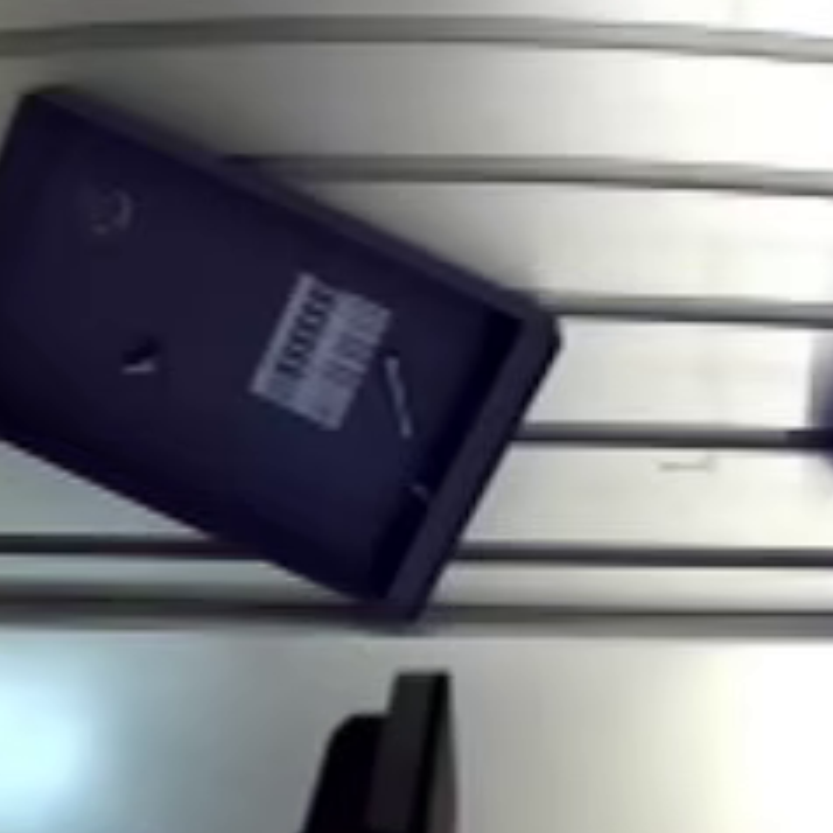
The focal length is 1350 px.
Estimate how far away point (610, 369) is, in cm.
50.0
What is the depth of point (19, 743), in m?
0.55
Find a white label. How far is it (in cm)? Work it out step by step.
Location: (330, 330)
Edges: (292, 412), (346, 295)
Size in pixels = sqrt((346 - 292)^2 + (412 - 295)^2) = 129 px
Real size: about 4.9 cm
Distance from the camera = focal length * real size / size in pixels = 1350 * 4.9 / 129 = 51.3 cm
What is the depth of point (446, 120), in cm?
45.9
